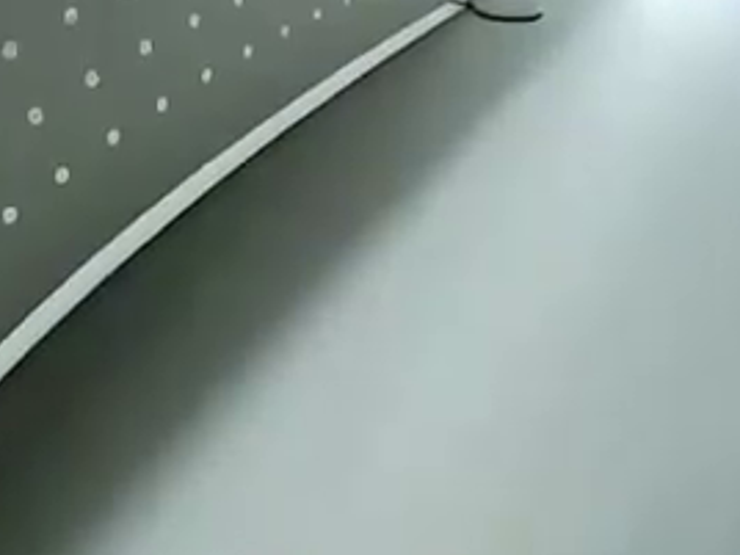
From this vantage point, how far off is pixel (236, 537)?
~14.3 cm
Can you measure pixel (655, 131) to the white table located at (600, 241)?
~10.1 cm
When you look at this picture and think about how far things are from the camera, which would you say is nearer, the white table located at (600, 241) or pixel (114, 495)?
Pixel (114, 495)
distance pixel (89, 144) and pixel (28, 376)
~8.8 cm
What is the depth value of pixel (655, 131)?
~26.7 cm
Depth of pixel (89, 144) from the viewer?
~19.6 cm
